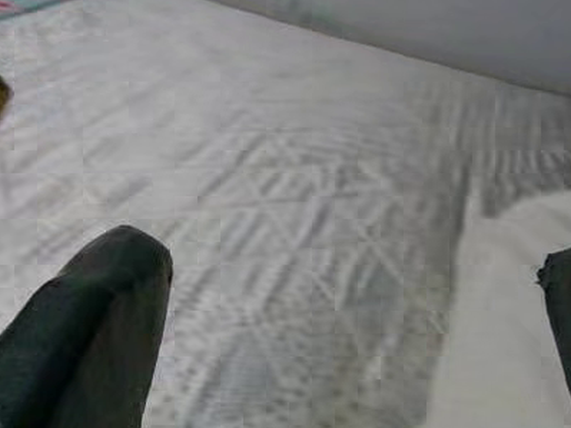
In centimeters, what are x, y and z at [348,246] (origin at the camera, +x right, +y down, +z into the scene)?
(7.2, 3.9, 68.6)

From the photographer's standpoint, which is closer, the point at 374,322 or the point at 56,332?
the point at 56,332

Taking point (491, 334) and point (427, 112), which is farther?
point (427, 112)

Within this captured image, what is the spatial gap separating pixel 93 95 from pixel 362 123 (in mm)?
414

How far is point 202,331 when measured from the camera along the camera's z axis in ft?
1.78

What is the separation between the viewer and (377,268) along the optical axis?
2.168 feet

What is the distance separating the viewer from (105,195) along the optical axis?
69.8 cm

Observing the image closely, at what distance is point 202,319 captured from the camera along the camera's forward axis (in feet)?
1.82

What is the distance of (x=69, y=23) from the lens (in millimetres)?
1136

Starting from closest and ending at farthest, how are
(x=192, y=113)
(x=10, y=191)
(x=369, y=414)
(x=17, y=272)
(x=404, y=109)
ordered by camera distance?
1. (x=369, y=414)
2. (x=17, y=272)
3. (x=10, y=191)
4. (x=192, y=113)
5. (x=404, y=109)

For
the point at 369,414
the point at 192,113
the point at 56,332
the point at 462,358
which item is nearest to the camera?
the point at 56,332

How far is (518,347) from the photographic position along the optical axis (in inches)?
15.49

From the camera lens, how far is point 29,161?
2.410 ft

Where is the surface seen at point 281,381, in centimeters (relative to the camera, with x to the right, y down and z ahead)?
(-0.4, 14.6, 50.9)

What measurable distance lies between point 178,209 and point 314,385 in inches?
11.10

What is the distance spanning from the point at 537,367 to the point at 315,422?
0.624 ft

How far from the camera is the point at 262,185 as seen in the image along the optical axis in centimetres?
76.3

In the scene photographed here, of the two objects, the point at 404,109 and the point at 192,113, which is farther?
the point at 404,109

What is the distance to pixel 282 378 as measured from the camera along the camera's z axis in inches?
20.13

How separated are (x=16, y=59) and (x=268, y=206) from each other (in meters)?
0.53

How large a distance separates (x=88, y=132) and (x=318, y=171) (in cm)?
31.3

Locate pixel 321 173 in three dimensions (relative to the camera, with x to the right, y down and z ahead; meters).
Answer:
(0.048, -0.053, 0.810)

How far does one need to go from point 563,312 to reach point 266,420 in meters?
0.41
